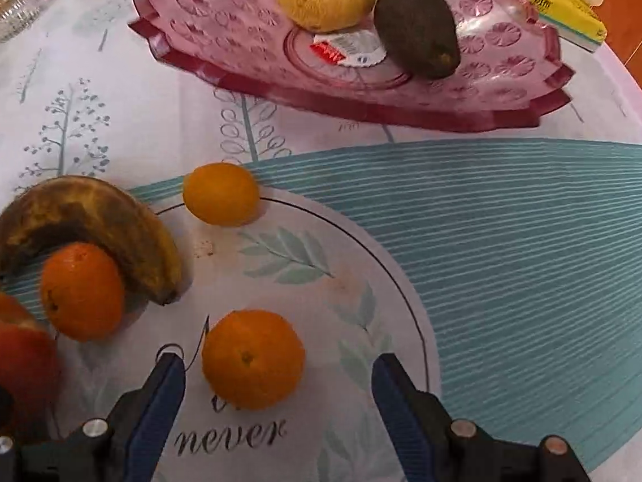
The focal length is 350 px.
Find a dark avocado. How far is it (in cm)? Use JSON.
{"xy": [413, 20], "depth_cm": 15.9}
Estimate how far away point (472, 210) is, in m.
0.17
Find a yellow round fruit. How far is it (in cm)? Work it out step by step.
Location: (218, 193)
Edge pixels: (182, 194), (259, 194)
Size in pixels = 259 - 182 = 77 px
Real size ≈ 3.6 cm
Distance from the camera = focal length * real size / size in pixels = 350 * 3.6 / 77 = 16.4 cm
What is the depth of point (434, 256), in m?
0.16
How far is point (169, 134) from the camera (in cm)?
19.3
